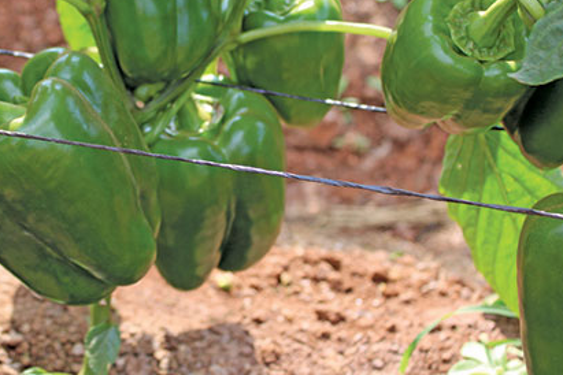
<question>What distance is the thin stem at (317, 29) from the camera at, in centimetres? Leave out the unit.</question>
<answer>66.7</answer>
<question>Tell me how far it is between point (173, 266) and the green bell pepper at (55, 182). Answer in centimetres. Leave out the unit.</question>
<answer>13.6</answer>
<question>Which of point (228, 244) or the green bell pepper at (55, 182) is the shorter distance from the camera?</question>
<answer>green bell pepper at (55, 182)</answer>
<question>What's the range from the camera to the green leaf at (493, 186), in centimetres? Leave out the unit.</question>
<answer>68.3</answer>
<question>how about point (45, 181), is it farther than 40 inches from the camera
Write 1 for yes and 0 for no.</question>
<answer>0</answer>
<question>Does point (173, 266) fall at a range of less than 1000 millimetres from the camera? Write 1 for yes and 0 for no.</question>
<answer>1</answer>
